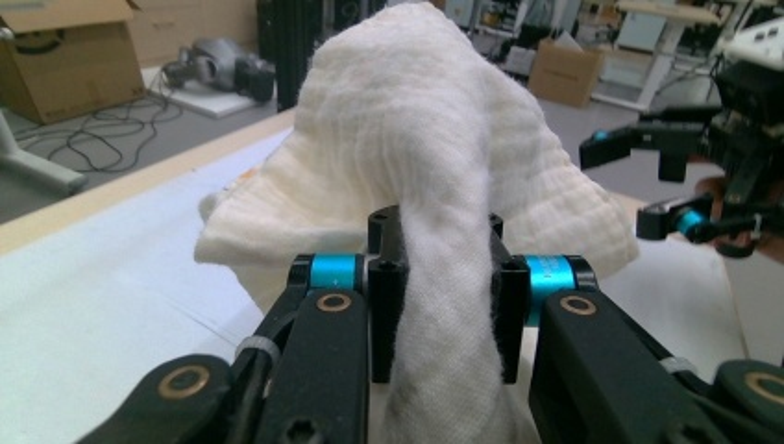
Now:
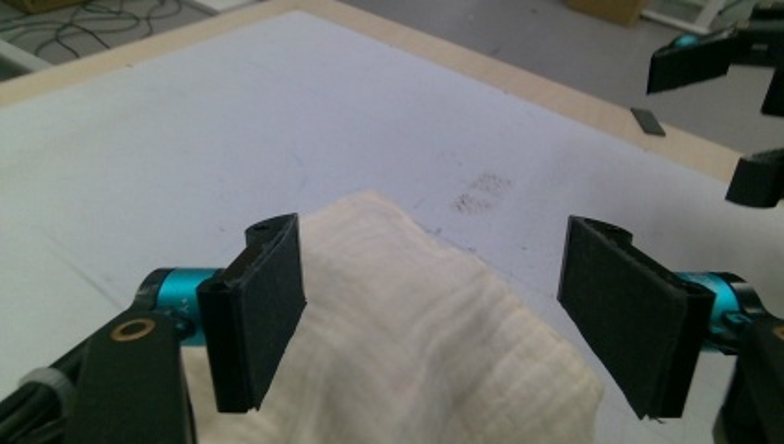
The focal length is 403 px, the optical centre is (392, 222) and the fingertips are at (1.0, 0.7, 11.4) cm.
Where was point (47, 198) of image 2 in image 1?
[157, 270]
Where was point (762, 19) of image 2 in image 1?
[646, 120]
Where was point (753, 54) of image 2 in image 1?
[644, 142]
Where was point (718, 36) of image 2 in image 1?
[619, 132]
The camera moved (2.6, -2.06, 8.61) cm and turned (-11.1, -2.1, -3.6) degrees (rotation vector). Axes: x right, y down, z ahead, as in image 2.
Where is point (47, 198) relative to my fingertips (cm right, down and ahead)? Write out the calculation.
Same point in image 1: (157, 270)
Lens distortion: small
Without the rotation = (157, 270) rotated by (11.1, 2.1, 3.6) degrees = (177, 177)
Parallax in x = 177 - 47 = 130 px
Pixels from centre = 177 - 392 = -215 px
Depth = (focal length × move right - pixels from centre × move ahead) / parallax = (403 × 2.6 - (-215) × 8.61) / 130 = (1047.8 - (-1851.15)) / 130 = 2898.95 / 130 = 22.3 cm
Right of the camera ≈ -19.3 cm
Down from the camera ≈ -1.3 cm
From the fingertips = (right, down, depth) - fingertips = (-19.3, -1.3, 22.3) - (1.0, 0.7, 11.4) = (-20.3, -2.0, 10.9) cm
Is that point where the fingertips would close? no
